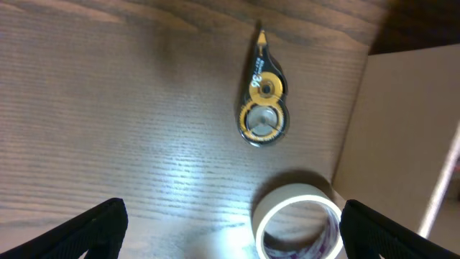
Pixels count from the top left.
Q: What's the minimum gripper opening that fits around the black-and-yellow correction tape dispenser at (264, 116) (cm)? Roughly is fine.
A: 4
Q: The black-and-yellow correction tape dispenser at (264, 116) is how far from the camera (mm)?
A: 205
